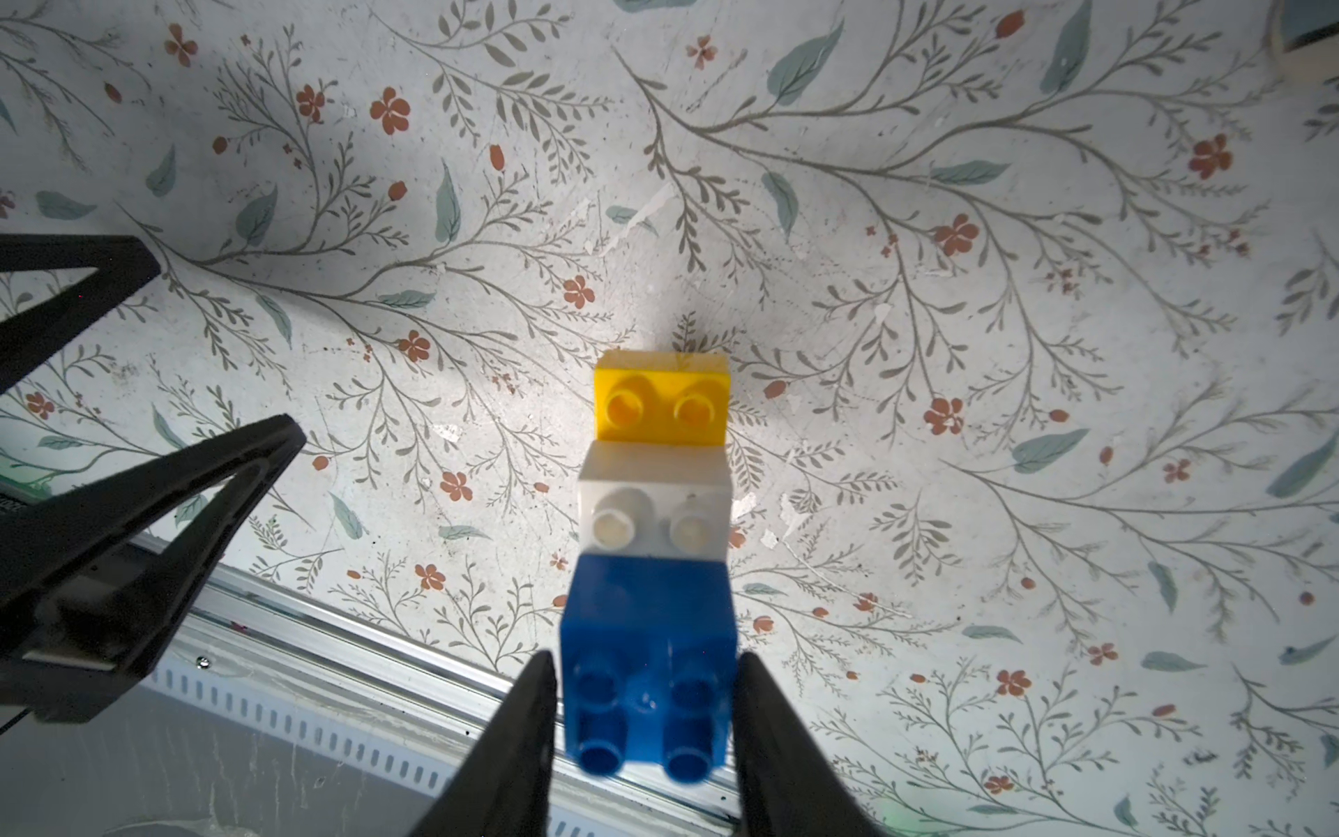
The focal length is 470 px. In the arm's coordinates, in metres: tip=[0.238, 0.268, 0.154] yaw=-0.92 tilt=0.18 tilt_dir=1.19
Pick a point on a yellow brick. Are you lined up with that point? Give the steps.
Yellow brick: pixel (662, 393)
Going straight down, the gripper lands at: (652, 678)
Error right in the image: about -0.002 m
Error up in the image: about 0.045 m
Image right, in the arm's axes = (cos(yaw), sin(yaw)) = (cos(-0.92), sin(-0.92)) = (0.606, -0.796)
Image up, in the arm's axes = (-sin(yaw), cos(yaw)) = (0.796, 0.606)
Move = error right * image right + error up * image up = -0.002 * (0.606, -0.796) + 0.045 * (0.796, 0.606) = (0.035, 0.029) m
Goal = tip + move = (0.238, 0.268) + (0.035, 0.029) = (0.273, 0.297) m
Length of the move = sqrt(0.035^2 + 0.029^2) = 0.045 m
Lined up (within 0.02 m)? 0.045 >= 0.02, so no
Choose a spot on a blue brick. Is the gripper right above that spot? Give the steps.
Blue brick: pixel (639, 695)
Going straight down, the gripper lands at: (652, 678)
Error right in the image: about -0.002 m
Error up in the image: about 0.004 m
Image right, in the arm's axes = (cos(yaw), sin(yaw)) = (cos(-0.92), sin(-0.92)) = (0.606, -0.796)
Image up, in the arm's axes = (-sin(yaw), cos(yaw)) = (0.796, 0.606)
Move = error right * image right + error up * image up = -0.002 * (0.606, -0.796) + 0.004 * (0.796, 0.606) = (0.002, 0.004) m
Goal = tip + move = (0.238, 0.268) + (0.002, 0.004) = (0.240, 0.272) m
Length of the move = sqrt(0.002^2 + 0.004^2) = 0.004 m
Lined up (within 0.02 m)? 0.004 < 0.02, so yes
